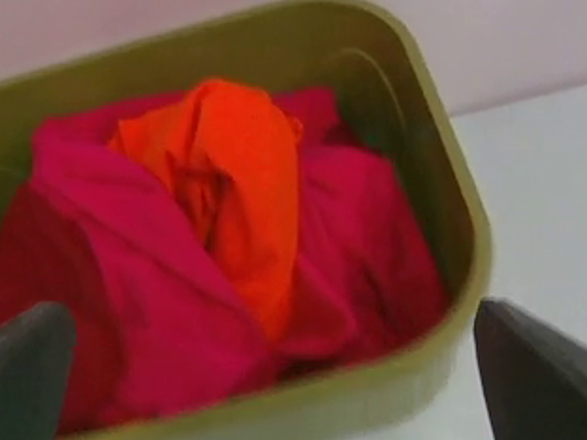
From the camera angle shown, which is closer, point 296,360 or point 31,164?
point 296,360

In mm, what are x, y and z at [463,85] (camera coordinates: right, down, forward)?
(136, -108, 589)

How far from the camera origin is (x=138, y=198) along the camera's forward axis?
1.410ft

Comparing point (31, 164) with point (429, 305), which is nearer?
point (429, 305)

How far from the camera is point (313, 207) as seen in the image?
1.471 ft

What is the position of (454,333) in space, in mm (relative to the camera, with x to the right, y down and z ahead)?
(78, 55, 354)

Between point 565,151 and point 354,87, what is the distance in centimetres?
18.3

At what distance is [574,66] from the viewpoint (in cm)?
58.9

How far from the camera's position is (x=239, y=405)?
35.4 cm

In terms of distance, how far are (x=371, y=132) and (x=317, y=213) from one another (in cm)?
11.7

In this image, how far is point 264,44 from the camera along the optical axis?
0.501 metres

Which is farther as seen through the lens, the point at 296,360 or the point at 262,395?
the point at 296,360

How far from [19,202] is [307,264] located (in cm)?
19.6

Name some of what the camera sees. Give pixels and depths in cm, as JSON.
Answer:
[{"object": "orange shirt", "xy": [236, 172], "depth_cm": 40.5}, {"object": "magenta-pink shirt", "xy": [143, 301], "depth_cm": 41.5}, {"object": "t-shirts", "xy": [196, 247], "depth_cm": 42.2}, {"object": "olive-green bin", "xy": [294, 403], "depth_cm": 35.3}]

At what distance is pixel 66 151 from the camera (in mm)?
460

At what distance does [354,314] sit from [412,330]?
4.0 centimetres

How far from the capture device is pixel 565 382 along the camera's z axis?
0.103m

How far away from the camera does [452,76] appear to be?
1.893 ft
